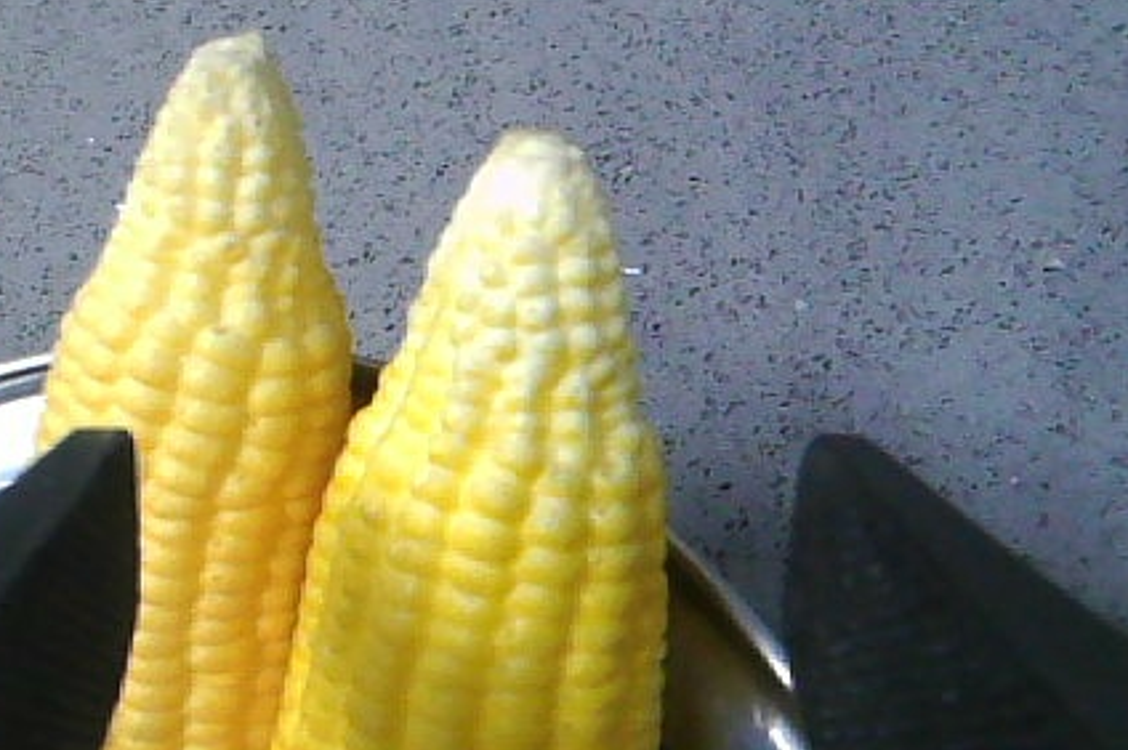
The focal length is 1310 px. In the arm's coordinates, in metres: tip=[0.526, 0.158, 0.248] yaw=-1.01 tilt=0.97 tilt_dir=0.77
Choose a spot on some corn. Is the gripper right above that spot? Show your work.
Corn: at (469, 706)
Spot straight below the gripper: (514, 574)
Offset right in the image: about -0.007 m
Offset up in the image: about -0.011 m
Image right, in the arm's axes = (cos(yaw), sin(yaw)) = (cos(-1.01), sin(-1.01)) = (0.532, -0.847)
Image up, in the arm's axes = (-sin(yaw), cos(yaw)) = (0.847, 0.532)
Move = offset right * image right + offset up * image up = -0.007 * (0.532, -0.847) + (-0.011) * (0.847, 0.532) = (-0.013, 0.000) m
New position = tip + move = (0.526, 0.158) + (-0.013, 0.000) = (0.513, 0.158) m
Length of the move = sqrt((-0.013)^2 + 0.000^2) = 0.013 m
Lined up (within 0.02 m)? 0.013 < 0.02, so yes
